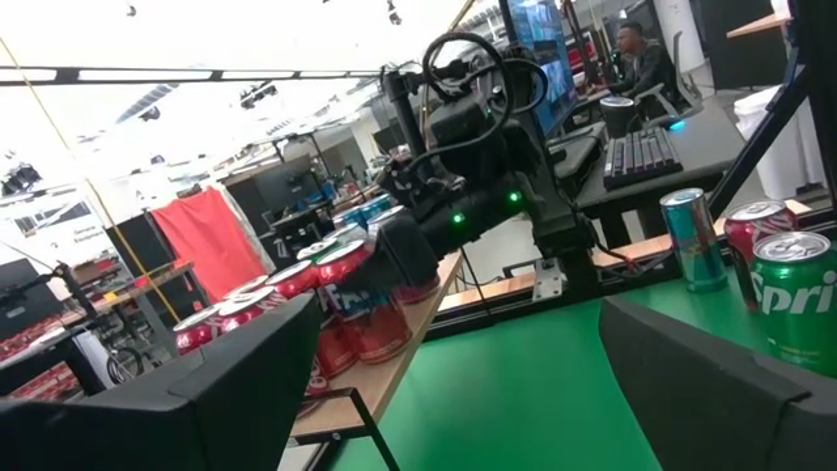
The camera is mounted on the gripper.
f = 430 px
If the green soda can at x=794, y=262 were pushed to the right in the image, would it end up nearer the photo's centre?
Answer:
no
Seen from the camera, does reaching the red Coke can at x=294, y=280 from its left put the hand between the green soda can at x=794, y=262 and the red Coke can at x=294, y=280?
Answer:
no
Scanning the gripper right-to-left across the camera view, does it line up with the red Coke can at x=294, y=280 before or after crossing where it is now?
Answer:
after
